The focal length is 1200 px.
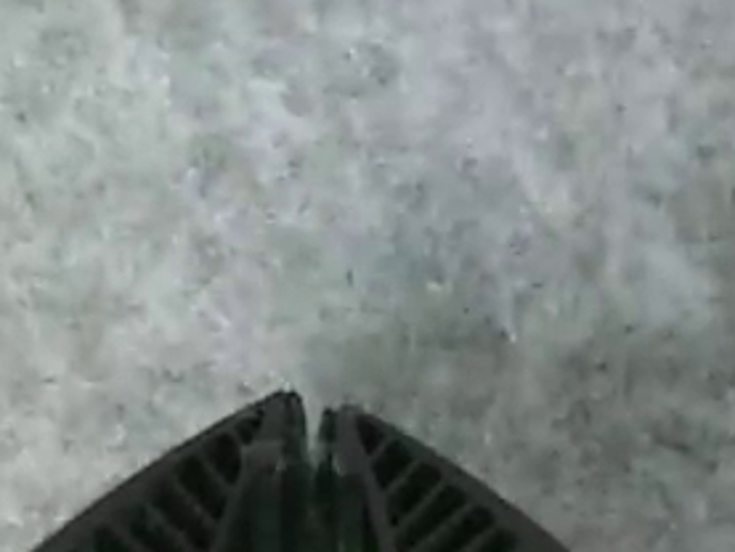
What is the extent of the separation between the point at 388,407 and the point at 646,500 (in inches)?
1.22

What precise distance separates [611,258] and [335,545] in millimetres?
47

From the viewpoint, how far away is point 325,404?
0.140m

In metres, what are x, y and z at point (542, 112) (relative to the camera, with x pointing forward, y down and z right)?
(0.140, -0.019, 0.020)

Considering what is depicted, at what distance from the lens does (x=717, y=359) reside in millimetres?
138

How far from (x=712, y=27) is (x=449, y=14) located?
3.0 centimetres

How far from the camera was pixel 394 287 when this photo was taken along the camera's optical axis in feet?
0.460

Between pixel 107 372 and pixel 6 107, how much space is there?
0.034 metres

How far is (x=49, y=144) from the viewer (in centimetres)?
14.3

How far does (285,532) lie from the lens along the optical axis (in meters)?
0.117

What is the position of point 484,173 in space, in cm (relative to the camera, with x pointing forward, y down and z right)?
(14.0, -1.2, 1.4)

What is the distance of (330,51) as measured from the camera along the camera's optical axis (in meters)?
0.141

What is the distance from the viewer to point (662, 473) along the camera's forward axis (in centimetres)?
13.8

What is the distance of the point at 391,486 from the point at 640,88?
5.7cm

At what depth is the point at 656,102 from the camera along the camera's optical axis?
0.456ft

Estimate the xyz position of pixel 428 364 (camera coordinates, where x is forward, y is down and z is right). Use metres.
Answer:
(0.140, 0.010, 0.007)

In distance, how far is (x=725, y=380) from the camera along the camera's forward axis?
0.453 ft

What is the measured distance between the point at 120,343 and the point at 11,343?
0.013m
